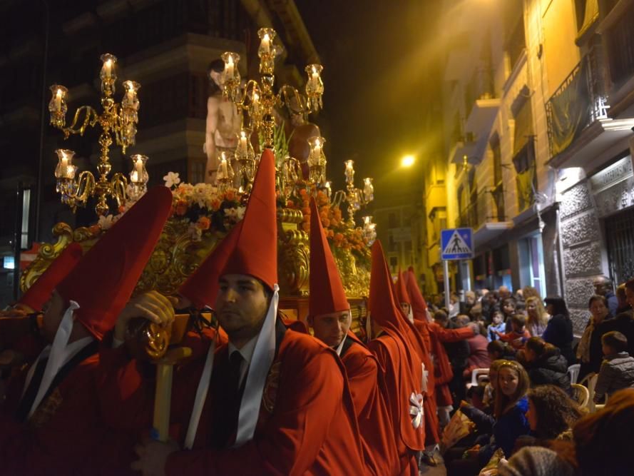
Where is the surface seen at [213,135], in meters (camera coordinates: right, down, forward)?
(-1.45, -1.44, 7.22)

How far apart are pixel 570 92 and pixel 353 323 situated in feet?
21.5

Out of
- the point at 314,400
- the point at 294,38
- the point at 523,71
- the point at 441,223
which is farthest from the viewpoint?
the point at 441,223

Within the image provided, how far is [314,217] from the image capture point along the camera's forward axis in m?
2.86

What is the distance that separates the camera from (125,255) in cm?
213

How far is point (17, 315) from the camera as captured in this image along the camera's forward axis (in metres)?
2.82

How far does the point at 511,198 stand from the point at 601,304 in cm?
1022

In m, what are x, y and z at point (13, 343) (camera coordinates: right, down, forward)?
(-1.45, 0.51, 2.45)

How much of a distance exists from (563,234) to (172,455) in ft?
35.6

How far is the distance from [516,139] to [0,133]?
1025 inches

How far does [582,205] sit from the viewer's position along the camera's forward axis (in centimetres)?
991

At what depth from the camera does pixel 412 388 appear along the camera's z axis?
4122 mm

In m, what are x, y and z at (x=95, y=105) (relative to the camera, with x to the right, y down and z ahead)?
(-9.90, -5.91, 22.98)

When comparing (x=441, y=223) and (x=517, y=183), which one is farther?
(x=441, y=223)

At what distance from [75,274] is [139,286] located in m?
2.64

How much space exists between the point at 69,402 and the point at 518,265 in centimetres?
1515

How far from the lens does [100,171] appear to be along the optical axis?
6.41 meters

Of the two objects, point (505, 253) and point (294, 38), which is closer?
point (505, 253)

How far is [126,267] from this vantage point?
2124 mm

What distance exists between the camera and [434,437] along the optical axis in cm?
514

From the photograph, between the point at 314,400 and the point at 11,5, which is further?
the point at 11,5

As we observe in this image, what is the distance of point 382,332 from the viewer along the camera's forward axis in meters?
4.04

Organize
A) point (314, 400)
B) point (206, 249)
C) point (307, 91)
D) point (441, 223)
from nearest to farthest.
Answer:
1. point (314, 400)
2. point (206, 249)
3. point (307, 91)
4. point (441, 223)
